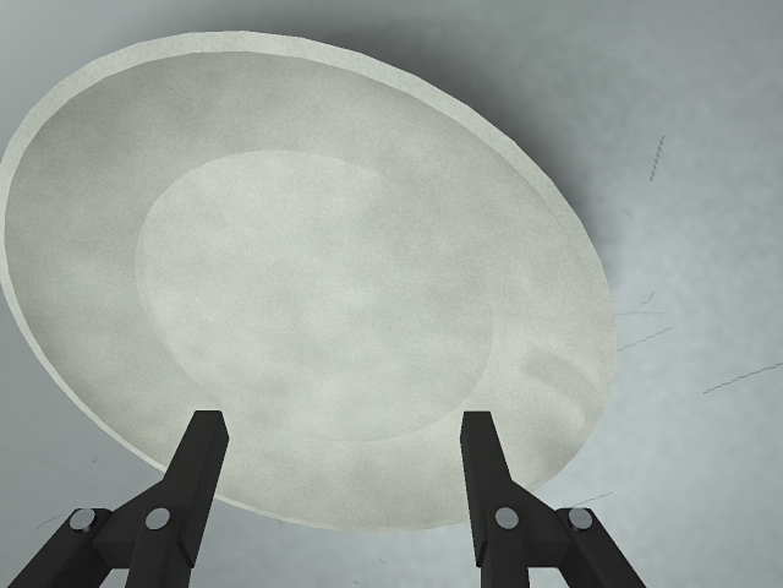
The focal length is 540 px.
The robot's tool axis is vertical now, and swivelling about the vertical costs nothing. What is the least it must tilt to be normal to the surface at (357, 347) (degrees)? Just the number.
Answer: 0
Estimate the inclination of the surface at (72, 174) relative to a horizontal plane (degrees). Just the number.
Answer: 32
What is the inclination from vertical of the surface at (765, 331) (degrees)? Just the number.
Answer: 90
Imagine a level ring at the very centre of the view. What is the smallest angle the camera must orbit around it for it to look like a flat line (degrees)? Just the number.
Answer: 52
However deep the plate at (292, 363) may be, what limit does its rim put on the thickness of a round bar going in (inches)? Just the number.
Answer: 7
